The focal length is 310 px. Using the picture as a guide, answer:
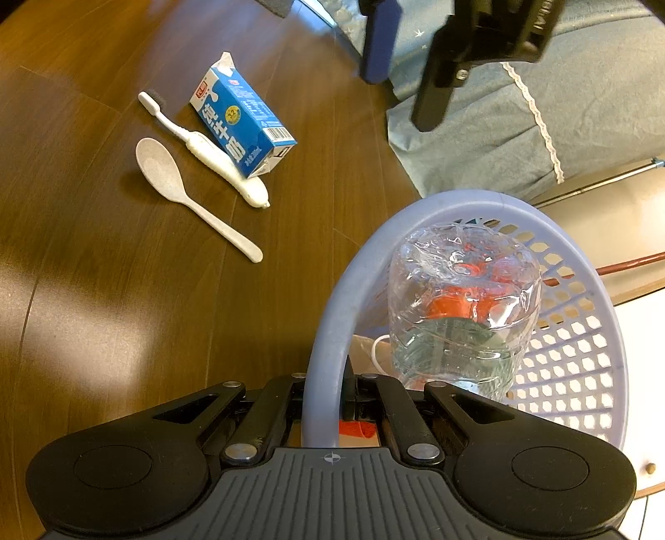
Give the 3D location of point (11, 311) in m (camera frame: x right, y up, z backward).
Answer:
(-0.169, -0.007, -0.152)

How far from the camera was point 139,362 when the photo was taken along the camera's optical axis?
214 mm

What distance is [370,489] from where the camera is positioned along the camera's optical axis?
48 millimetres

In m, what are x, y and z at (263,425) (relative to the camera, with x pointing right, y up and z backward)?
(-0.002, -0.030, -0.072)

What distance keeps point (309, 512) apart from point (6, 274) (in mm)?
220

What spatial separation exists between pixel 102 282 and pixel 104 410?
9.2 cm

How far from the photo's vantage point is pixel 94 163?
0.730 ft

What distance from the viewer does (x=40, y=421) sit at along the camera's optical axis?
150 mm

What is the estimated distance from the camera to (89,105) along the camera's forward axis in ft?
0.74

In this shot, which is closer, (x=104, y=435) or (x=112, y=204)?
(x=104, y=435)

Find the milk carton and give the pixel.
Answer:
[241,121]

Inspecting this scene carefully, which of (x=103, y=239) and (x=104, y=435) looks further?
(x=103, y=239)

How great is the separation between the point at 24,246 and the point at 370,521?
0.783 feet

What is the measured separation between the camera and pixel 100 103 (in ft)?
0.77

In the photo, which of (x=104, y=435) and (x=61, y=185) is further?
(x=61, y=185)

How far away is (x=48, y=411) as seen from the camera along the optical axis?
15.6 cm

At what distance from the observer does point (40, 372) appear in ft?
0.52

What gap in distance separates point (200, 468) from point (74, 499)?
0.03 meters
